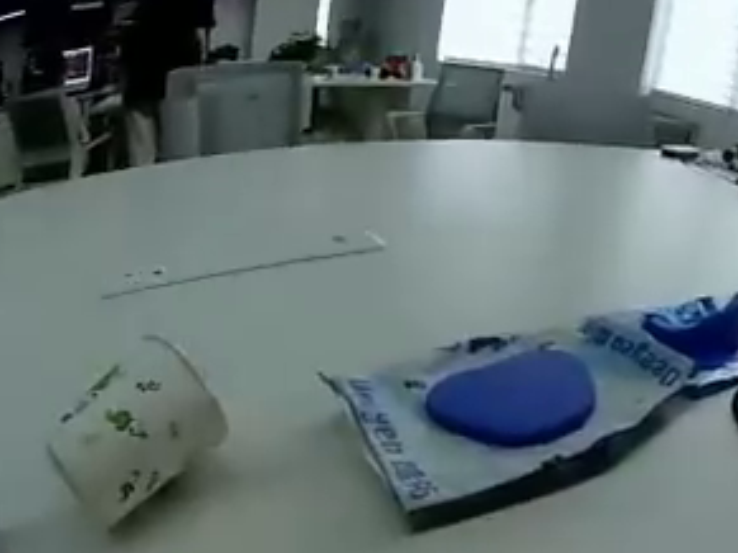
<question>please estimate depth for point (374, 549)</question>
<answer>Approximately 21.5 cm.</answer>
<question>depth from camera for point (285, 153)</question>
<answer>Approximately 99.8 cm.</answer>
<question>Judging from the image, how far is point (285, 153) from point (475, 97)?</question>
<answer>Approximately 235.2 cm.</answer>
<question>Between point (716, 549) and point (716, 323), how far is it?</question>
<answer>Approximately 21.2 cm.</answer>
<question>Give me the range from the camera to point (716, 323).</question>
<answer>Approximately 34.5 cm.</answer>
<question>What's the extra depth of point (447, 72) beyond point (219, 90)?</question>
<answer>Approximately 152.4 cm.</answer>
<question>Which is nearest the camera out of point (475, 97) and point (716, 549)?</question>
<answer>Point (716, 549).</answer>
